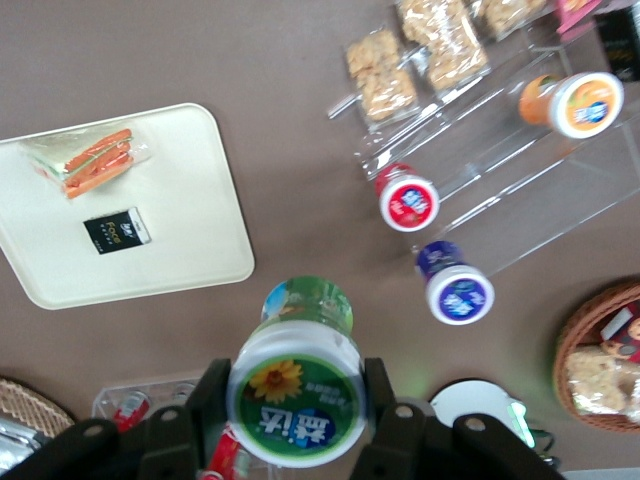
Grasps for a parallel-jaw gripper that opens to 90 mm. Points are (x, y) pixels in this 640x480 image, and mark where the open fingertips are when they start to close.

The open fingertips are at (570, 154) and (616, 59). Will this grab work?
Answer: Yes

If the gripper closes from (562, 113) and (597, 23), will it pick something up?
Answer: No

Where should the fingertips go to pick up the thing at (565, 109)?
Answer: [[556, 145], [583, 61]]

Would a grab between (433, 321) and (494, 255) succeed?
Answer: Yes

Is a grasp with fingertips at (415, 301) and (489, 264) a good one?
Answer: Yes

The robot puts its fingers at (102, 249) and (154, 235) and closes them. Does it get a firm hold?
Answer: Yes

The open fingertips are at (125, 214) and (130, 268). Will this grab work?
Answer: No

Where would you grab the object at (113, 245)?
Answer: [[109, 204], [131, 250]]

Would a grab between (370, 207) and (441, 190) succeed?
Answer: Yes

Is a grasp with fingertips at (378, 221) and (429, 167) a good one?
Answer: Yes

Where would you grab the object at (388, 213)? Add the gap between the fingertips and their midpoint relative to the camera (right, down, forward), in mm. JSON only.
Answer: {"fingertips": [[373, 215], [437, 177]], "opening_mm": 76, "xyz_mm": [84, -45, 402]}

